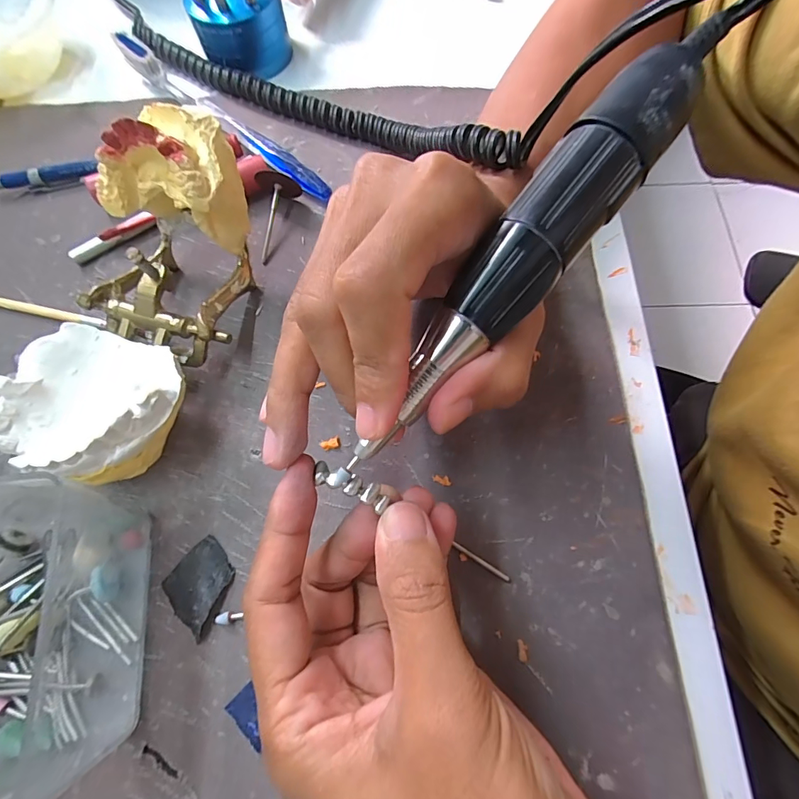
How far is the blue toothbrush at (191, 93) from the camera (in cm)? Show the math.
Opposite edges: (113, 36), (327, 200)
Physical span parallel to the image plane ≈ 16.4 cm
Span in the image = √((327 - 113)² + (200 - 36)²) = 270 px
Focal length ≈ 430 px
Depth = focal length × physical span / span in the image = 430 × 16.4 / 270 = 26.1 cm
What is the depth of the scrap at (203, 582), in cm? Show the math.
Opposite edges: (229, 561), (175, 616)
Physical span parallel to the image plane ≈ 3.2 cm
Span in the image = √((229 - 175)² + (616 - 561)²) = 77 px
Depth = focal length × physical span / span in the image = 430 × 3.2 / 77 = 17.9 cm
